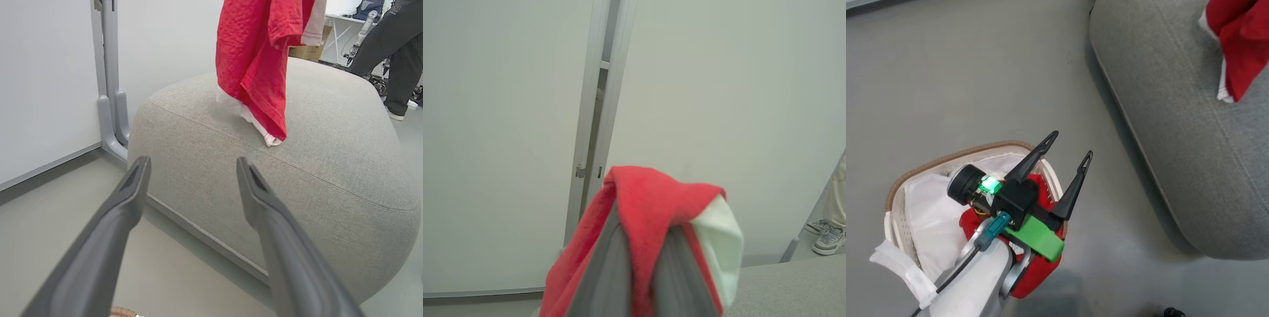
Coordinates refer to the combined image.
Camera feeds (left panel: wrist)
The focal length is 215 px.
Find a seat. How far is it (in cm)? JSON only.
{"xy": [323, 167], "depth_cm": 32.3}
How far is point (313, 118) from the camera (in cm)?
41.2
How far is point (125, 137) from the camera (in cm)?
77.0
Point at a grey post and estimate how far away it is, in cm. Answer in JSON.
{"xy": [112, 87], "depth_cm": 68.2}
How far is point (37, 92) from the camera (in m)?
0.502
